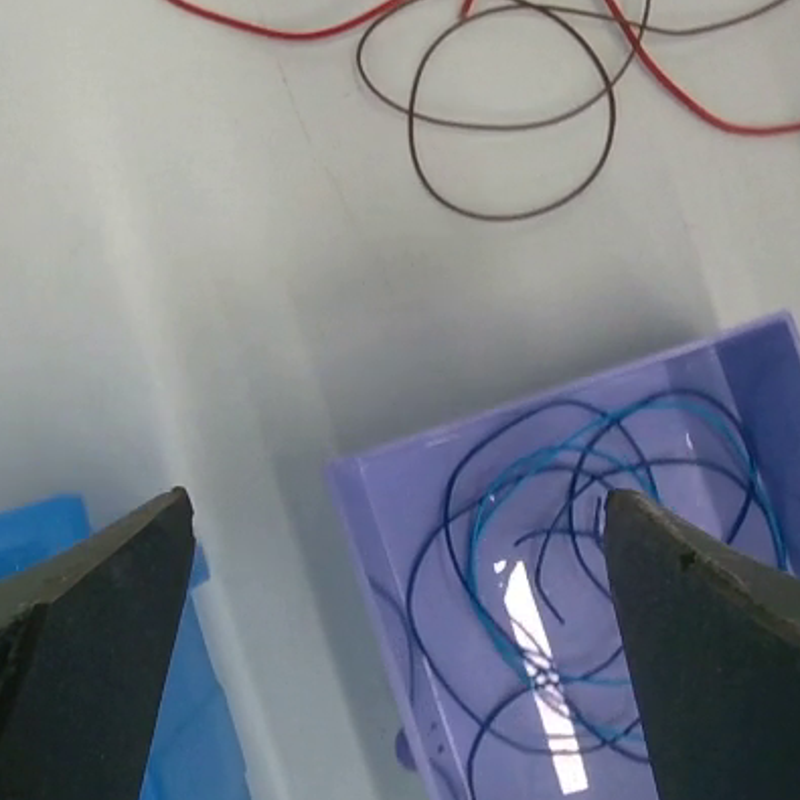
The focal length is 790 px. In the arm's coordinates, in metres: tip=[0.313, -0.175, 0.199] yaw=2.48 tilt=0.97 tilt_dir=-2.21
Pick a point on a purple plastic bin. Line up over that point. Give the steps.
Purple plastic bin: pixel (750, 369)
Where the gripper would land: (415, 495)
Offset right in the image ≈ 0.130 m
Offset up in the image ≈ 0.048 m
Image right, in the arm's axes = (cos(yaw), sin(yaw)) = (cos(2.48), sin(2.48)) = (-0.789, 0.614)
Image up, in the arm's axes = (-sin(yaw), cos(yaw)) = (-0.614, -0.789)
Move = offset right * image right + offset up * image up = 0.130 * (-0.789, 0.614) + 0.048 * (-0.614, -0.789) = (-0.132, 0.042) m
New position = tip + move = (0.313, -0.175) + (-0.132, 0.042) = (0.181, -0.133) m
Distance to move = sqrt((-0.132)^2 + 0.042^2) = 0.139 m
Lined up before moving (within 0.02 m)? 0.139 >= 0.02, so no
